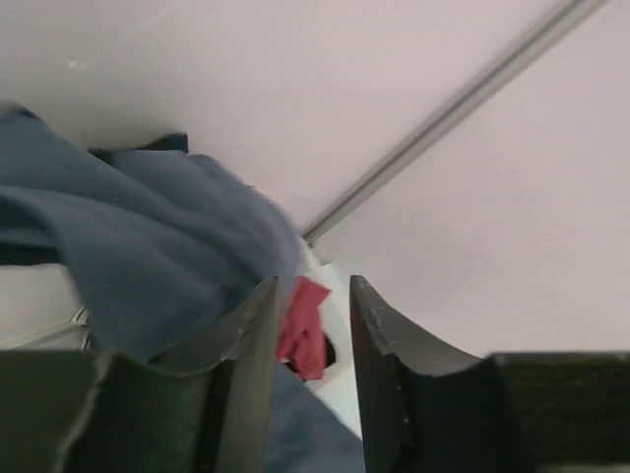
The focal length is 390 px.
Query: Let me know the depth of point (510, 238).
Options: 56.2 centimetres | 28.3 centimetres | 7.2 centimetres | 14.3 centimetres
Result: 56.2 centimetres
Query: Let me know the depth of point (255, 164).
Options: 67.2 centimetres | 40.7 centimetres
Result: 40.7 centimetres
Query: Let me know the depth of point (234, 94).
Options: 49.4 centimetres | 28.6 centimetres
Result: 28.6 centimetres
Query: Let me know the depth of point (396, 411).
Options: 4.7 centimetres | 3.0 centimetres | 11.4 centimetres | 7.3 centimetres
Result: 7.3 centimetres
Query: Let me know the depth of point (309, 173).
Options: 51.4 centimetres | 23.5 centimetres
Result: 51.4 centimetres
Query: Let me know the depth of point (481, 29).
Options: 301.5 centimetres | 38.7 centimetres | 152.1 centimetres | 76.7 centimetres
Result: 38.7 centimetres
